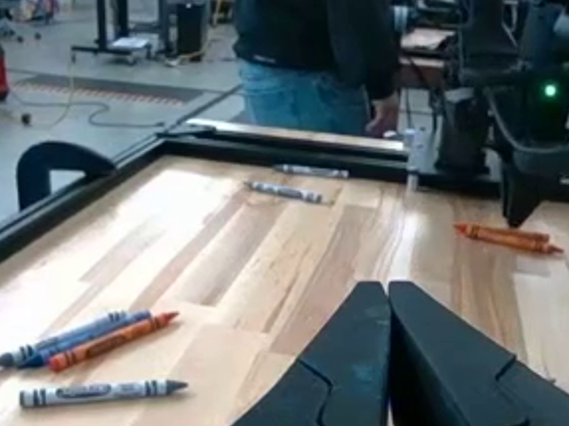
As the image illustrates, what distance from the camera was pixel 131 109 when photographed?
4619mm

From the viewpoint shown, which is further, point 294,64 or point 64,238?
point 294,64

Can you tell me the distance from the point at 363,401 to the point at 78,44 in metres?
5.924

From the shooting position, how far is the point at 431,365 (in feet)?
0.245

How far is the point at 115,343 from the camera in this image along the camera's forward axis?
1.415 feet

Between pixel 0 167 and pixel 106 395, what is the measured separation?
3.436 metres

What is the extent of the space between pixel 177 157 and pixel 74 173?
152mm

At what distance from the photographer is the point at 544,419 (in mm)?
61

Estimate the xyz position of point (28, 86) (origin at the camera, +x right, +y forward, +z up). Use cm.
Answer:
(-198.3, 513.5, 99.2)

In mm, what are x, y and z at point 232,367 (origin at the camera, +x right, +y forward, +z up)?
(-32, 411, -98)

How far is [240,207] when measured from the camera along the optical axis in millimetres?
669

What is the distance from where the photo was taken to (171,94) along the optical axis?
16.579 feet

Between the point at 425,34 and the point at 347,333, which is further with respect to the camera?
the point at 425,34

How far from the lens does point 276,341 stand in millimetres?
441

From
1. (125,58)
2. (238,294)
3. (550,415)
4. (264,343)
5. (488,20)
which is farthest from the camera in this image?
(125,58)

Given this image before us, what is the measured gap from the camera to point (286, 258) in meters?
0.562

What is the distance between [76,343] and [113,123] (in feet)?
13.141

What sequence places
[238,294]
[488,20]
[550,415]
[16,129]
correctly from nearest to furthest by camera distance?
[550,415]
[238,294]
[488,20]
[16,129]

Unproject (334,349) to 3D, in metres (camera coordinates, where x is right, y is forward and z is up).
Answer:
(0.006, 0.077, -0.016)

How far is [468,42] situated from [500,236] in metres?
0.212

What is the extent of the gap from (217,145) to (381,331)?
0.751 metres

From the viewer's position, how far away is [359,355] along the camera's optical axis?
0.076m
